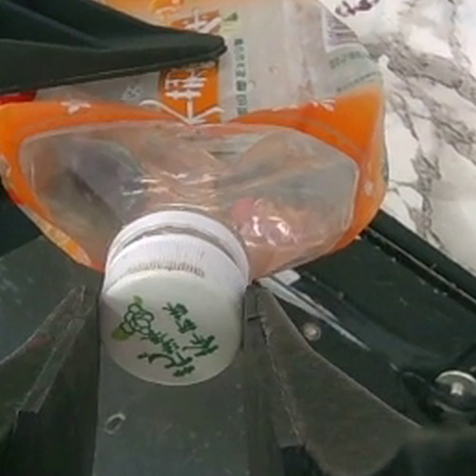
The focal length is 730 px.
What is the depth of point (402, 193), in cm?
42.9
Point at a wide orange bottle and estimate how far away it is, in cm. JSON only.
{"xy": [195, 180], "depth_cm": 17.5}
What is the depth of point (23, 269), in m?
0.56
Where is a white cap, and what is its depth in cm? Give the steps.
Position in the image: (178, 273)
Endpoints: (162, 382), (184, 211)
Size in the image = √((184 − 162)² + (382 − 211)²) = 172 px
Real size ≈ 3.5 cm
Distance = focal length × real size ÷ size in the image = 730 × 3.5 ÷ 172 = 14.9 cm
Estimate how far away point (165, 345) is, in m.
0.14
